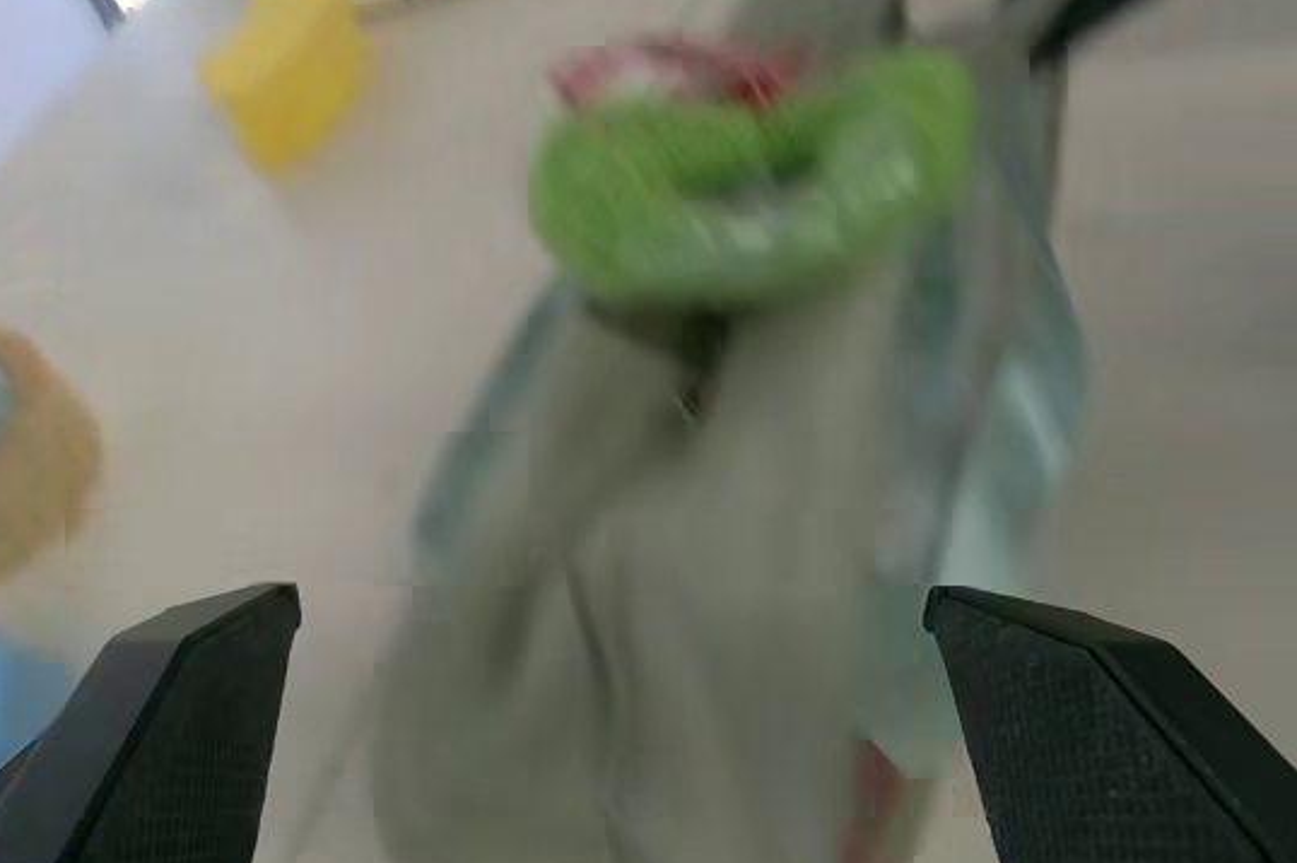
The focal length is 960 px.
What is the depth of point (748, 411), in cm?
14.8
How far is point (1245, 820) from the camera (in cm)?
6.0
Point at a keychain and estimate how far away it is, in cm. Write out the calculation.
Location: (760, 174)
Opposite edges: (537, 231), (970, 148)
Apparent size = √((970 - 537)² + (231 - 148)²) = 441 px
Actual size ≈ 7.1 cm
Distance from the camera = focal length × actual size / apparent size = 960 × 7.1 / 441 = 15.5 cm
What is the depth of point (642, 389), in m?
0.162
